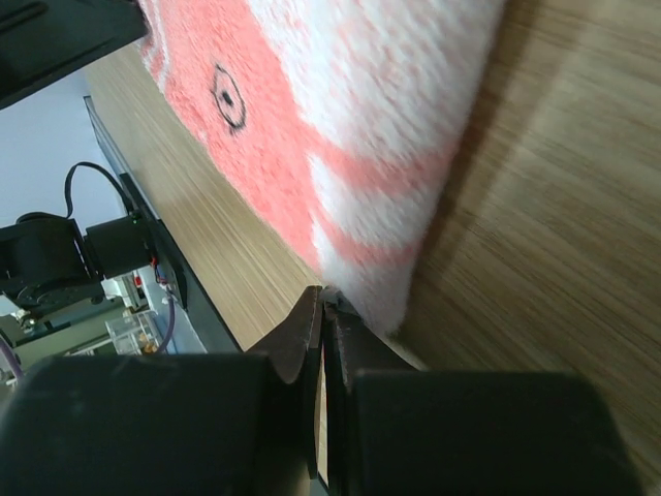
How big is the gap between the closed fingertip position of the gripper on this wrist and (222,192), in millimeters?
107

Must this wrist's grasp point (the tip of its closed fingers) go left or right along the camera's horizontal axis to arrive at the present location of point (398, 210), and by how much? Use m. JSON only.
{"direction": "right", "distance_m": 0.018}

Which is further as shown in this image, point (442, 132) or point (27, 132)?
point (27, 132)

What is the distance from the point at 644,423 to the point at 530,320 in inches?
0.98

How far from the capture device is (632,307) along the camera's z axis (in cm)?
6.6

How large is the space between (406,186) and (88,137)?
73.3cm

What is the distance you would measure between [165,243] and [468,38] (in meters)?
0.409

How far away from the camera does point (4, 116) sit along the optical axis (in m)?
0.578

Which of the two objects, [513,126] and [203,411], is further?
[513,126]

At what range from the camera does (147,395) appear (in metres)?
0.032

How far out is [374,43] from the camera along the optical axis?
0.078 m

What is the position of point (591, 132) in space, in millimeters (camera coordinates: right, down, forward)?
(40, -18, 62)

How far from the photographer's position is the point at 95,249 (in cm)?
42.7

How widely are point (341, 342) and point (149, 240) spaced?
16.33 inches

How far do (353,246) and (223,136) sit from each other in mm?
86

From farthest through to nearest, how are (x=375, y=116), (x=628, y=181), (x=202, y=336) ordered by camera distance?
(x=202, y=336) > (x=375, y=116) > (x=628, y=181)

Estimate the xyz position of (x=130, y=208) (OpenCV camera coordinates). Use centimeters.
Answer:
(-24.8, -4.8, 49.6)

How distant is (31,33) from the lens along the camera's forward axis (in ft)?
0.543

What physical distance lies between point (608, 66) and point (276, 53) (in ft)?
0.260

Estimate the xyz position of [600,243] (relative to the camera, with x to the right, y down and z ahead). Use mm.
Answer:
(45, -1, 67)

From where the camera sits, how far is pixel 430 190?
89 mm

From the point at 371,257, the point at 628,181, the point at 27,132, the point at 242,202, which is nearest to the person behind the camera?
the point at 628,181

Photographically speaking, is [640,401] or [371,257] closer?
[640,401]

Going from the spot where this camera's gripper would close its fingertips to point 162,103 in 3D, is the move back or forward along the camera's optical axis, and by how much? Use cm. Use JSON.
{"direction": "forward", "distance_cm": 11.5}

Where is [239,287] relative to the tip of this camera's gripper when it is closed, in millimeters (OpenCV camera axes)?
(-58, 8, 115)

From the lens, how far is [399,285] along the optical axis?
0.111 meters

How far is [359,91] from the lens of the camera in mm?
85
